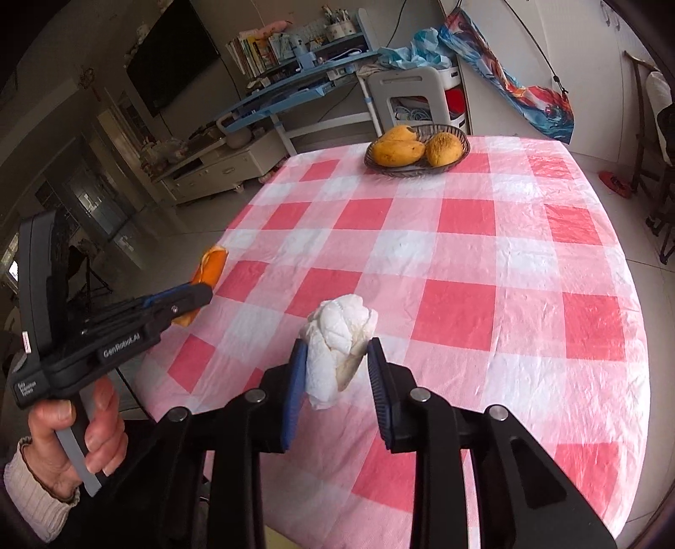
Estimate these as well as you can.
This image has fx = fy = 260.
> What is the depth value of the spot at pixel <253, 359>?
The spot at pixel <253, 359> sits about 0.203 m away.
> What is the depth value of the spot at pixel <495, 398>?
The spot at pixel <495, 398> sits about 0.120 m away.
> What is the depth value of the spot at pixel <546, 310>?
The spot at pixel <546, 310> sits about 0.136 m away.
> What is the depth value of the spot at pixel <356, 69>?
The spot at pixel <356, 69> sits about 0.807 m away.
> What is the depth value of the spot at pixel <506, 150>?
The spot at pixel <506, 150> sits about 0.259 m away.
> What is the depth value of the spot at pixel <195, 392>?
The spot at pixel <195, 392> sits about 0.198 m away.
